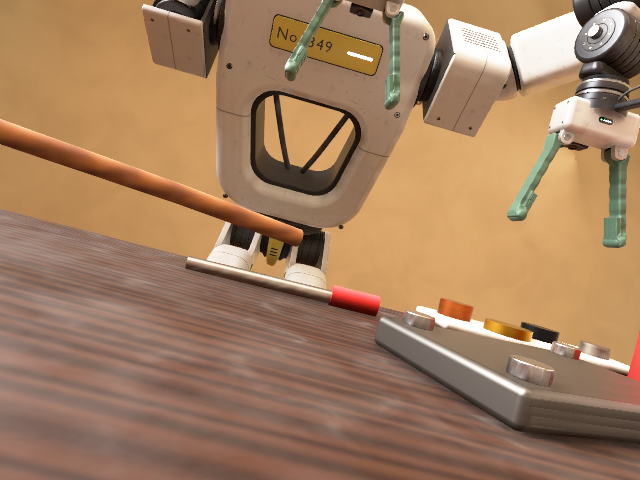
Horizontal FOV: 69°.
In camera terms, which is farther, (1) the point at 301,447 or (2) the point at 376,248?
(2) the point at 376,248

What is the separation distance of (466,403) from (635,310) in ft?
11.218

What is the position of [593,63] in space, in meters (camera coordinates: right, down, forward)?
(0.354, -0.229, 0.601)

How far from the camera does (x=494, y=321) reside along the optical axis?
1.847 ft

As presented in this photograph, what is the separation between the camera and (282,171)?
3.702ft

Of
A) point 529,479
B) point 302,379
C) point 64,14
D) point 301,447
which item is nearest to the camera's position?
point 301,447

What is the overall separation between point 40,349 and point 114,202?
2840 millimetres

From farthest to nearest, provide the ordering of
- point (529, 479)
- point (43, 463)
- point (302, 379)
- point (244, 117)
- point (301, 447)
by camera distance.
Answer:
point (244, 117) > point (302, 379) > point (529, 479) > point (301, 447) > point (43, 463)

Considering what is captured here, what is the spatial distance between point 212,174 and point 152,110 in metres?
0.516

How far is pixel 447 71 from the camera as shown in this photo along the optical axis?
2.816ft

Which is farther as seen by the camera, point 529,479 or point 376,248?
point 376,248

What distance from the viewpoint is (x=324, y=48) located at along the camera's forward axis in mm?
880

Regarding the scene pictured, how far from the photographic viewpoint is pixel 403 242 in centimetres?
289.4

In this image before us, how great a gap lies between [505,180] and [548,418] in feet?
9.671

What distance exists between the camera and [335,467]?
5.43 inches

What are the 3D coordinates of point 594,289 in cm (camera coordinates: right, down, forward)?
(177.1, 31.9, 299.1)

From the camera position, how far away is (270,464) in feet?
0.425

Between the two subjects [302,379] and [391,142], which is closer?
[302,379]

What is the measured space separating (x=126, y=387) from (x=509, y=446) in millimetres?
156

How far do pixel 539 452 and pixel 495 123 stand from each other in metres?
3.017

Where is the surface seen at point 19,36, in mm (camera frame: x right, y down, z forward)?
(-1752, -1187, 2703)

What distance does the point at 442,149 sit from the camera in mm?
2899

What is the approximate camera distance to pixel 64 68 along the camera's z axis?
272.5cm
